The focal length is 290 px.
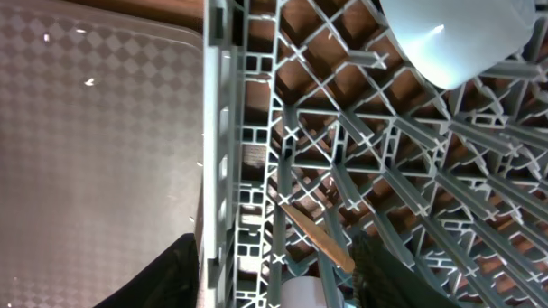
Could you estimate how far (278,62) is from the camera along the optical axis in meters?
0.263

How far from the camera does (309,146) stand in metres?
0.285

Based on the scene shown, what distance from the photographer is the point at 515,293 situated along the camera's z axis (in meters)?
0.339

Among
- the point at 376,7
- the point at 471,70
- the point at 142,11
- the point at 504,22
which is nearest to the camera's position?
the point at 504,22

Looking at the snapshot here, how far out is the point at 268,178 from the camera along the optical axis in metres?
0.302

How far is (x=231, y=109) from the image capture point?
0.233 metres

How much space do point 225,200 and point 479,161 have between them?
24.8 cm

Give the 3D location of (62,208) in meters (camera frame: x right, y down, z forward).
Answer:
(-0.240, 0.062, 0.334)

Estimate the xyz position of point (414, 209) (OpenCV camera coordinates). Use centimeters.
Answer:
(10.9, 4.3, 22.6)

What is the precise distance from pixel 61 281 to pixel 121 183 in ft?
0.551

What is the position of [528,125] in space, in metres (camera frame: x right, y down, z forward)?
(0.243, -0.028, 0.274)

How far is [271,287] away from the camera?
10.74 inches

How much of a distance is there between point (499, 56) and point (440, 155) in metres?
0.131

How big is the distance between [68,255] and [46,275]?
0.045 metres

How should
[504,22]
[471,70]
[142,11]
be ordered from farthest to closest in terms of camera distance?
[142,11]
[471,70]
[504,22]

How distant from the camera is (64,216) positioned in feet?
1.107

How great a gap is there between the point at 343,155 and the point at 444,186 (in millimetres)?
101

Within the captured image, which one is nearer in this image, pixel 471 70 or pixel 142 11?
pixel 471 70

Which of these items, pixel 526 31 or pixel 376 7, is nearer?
pixel 526 31

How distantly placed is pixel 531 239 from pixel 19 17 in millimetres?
548

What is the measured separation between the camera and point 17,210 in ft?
1.103

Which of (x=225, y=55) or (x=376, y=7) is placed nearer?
(x=225, y=55)

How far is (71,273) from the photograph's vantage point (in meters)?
0.364
